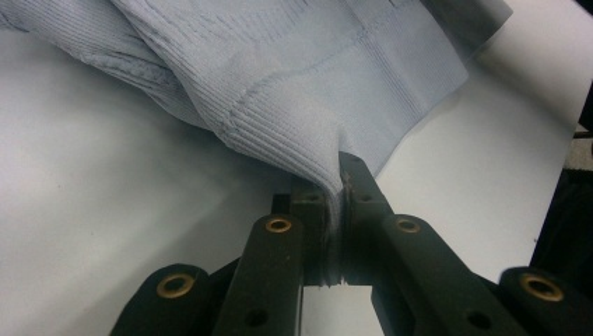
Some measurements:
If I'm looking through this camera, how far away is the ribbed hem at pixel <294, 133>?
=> 9 centimetres.
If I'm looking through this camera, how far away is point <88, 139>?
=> 12 centimetres.
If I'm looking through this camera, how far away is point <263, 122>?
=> 9 centimetres.
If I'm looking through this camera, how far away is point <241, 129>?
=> 9 centimetres.
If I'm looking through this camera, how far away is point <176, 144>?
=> 13 centimetres.
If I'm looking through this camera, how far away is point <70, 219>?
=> 11 centimetres.
